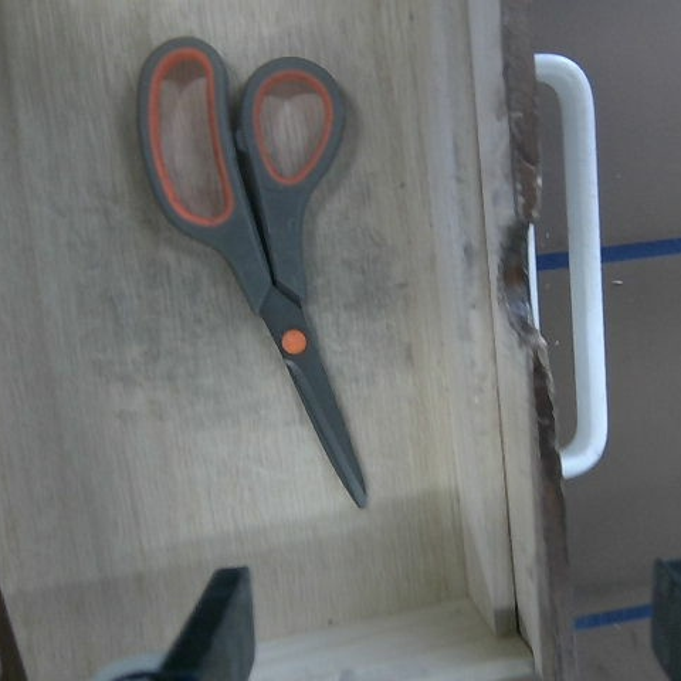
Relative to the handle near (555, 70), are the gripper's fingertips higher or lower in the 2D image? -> lower
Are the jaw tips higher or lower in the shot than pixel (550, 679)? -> higher
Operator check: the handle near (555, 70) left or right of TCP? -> right
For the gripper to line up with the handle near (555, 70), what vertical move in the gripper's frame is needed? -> 148 millimetres up
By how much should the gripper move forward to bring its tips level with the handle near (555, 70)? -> 95 millimetres
